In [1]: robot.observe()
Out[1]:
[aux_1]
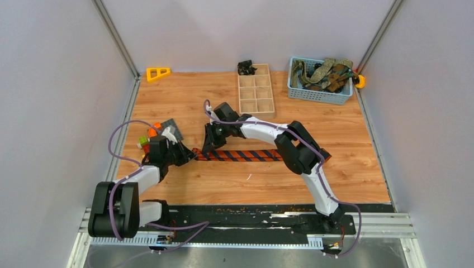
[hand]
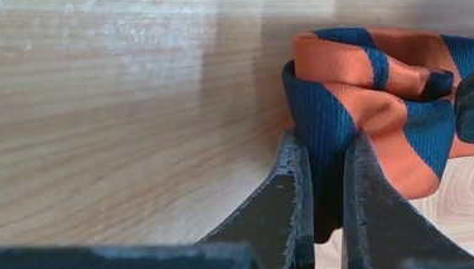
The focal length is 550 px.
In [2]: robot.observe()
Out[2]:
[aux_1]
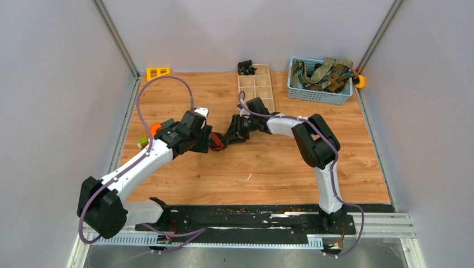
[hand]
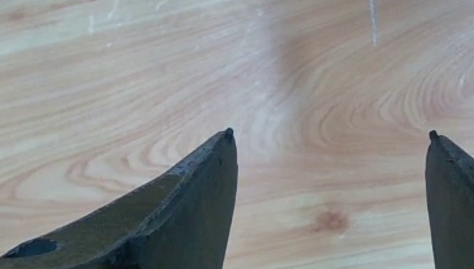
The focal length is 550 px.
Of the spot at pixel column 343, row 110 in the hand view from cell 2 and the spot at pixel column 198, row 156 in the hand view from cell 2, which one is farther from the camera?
the spot at pixel column 343, row 110 in the hand view from cell 2
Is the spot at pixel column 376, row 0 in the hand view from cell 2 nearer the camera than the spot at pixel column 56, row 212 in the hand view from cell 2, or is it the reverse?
the spot at pixel column 376, row 0 in the hand view from cell 2
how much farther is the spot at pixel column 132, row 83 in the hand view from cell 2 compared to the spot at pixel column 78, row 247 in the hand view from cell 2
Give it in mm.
~194 millimeters
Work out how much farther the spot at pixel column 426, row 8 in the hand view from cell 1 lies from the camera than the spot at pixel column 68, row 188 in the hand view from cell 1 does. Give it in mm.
~42 millimeters
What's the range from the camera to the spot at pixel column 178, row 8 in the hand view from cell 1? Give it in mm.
~140 millimeters
